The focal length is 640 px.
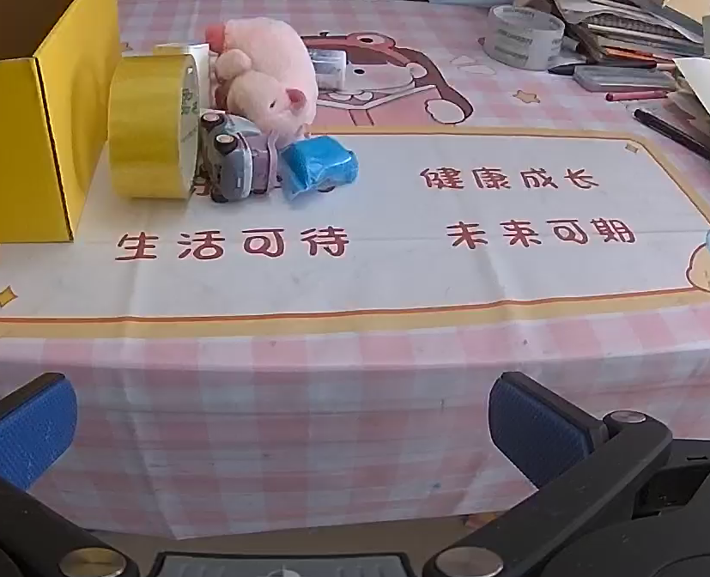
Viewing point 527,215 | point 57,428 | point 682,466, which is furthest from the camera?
point 527,215

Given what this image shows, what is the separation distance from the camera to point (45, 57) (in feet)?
0.937

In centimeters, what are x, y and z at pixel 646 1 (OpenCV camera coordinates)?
(33.3, -30.5, 60.6)

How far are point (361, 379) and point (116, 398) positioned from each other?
0.122 metres

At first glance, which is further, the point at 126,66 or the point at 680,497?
the point at 126,66

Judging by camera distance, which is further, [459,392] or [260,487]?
[260,487]

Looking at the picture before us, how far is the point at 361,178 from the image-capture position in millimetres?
429

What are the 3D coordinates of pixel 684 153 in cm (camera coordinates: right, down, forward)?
(29.8, -11.2, 50.9)

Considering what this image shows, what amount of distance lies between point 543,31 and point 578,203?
0.250m

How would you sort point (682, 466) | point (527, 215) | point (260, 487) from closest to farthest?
1. point (682, 466)
2. point (260, 487)
3. point (527, 215)

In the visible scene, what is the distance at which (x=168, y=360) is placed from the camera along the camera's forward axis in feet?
0.975

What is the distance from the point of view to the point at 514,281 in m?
0.364

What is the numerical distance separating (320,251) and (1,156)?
0.188 meters

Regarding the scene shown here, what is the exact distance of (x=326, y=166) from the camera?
1.309 feet

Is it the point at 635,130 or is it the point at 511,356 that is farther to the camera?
the point at 635,130

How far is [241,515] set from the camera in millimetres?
383

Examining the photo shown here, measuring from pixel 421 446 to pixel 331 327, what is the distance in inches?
3.43

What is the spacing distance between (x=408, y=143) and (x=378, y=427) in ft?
0.751

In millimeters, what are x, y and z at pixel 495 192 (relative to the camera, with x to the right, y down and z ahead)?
(98, -64, 431)

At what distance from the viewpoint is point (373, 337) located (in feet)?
1.053

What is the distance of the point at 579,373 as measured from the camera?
32.8 cm

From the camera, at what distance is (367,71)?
565mm

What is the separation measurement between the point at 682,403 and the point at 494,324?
142 mm
